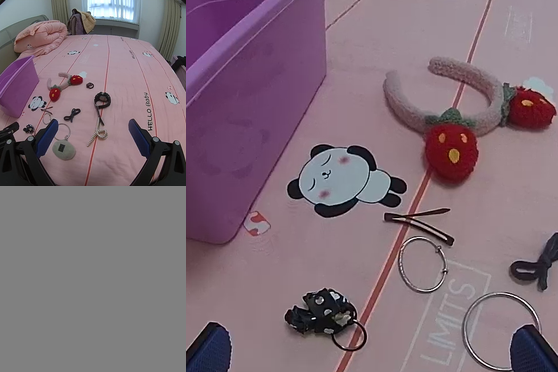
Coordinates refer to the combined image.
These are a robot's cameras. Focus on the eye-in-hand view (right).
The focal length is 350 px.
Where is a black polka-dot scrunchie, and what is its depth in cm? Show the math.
Pixel: (323, 319)
Edges: (323, 334), (339, 293)
Apparent size = √((339 - 323)² + (334 - 293)²) = 44 px
True size ≈ 3.6 cm
Depth = focal length · true size / apparent size = 350 · 3.6 / 44 = 28.6 cm
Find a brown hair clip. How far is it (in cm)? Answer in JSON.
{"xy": [419, 224], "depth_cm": 33.4}
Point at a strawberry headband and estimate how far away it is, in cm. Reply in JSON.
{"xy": [461, 120], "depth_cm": 35.7}
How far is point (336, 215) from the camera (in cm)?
34.6
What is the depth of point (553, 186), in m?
0.351
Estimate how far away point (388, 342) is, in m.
0.280
